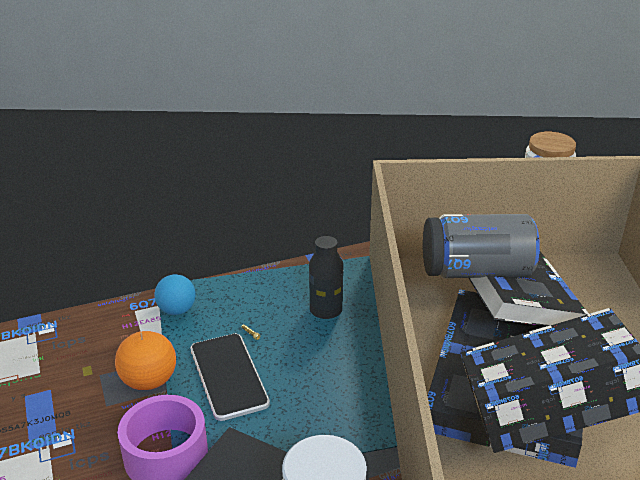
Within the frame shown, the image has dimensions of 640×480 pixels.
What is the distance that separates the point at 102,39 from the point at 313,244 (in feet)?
5.21

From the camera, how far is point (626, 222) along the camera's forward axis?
1.18 m

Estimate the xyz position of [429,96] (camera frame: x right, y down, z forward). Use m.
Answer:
(0.524, -0.687, 3.687)

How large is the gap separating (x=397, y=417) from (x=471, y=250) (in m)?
0.21

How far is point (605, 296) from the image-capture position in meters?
1.12

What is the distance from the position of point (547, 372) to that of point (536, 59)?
3046mm

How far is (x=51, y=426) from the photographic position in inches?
36.10

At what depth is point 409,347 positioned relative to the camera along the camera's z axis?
778 millimetres

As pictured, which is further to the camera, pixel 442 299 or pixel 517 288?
pixel 442 299

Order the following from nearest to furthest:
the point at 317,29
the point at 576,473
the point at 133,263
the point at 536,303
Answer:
the point at 576,473
the point at 536,303
the point at 133,263
the point at 317,29

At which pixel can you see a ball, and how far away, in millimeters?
(175, 294), 1053 millimeters

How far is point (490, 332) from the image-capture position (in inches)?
39.12

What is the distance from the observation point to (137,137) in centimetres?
354.2

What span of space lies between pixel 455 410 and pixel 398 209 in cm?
36.6

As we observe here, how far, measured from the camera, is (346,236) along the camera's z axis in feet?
9.34

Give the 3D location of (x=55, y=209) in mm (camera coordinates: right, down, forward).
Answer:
(-1034, -119, 3012)

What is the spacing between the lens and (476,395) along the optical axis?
78.6 cm

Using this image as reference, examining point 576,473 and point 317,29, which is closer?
point 576,473
